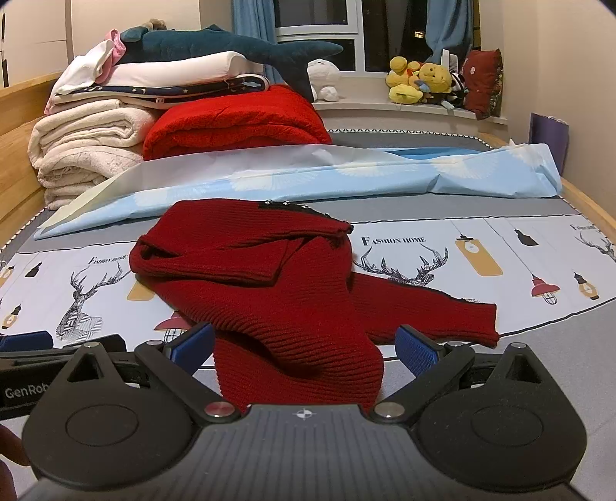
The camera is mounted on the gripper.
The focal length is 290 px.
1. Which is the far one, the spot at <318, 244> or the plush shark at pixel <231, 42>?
plush shark at pixel <231, 42>
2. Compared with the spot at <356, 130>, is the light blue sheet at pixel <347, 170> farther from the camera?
Nope.
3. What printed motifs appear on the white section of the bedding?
Antlered deer and hanging lamps
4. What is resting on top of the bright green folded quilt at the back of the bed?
The folded quilt is bright red rather than green, and part of a dark teal plush toy rests on top of it.
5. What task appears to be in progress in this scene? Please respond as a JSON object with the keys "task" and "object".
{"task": "folding or arranging a garment", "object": "dark red knitted sweater"}
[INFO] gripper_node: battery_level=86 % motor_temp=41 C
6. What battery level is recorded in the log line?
The recorded battery level is 86 %.
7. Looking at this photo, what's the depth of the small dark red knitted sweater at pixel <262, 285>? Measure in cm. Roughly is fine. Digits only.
37
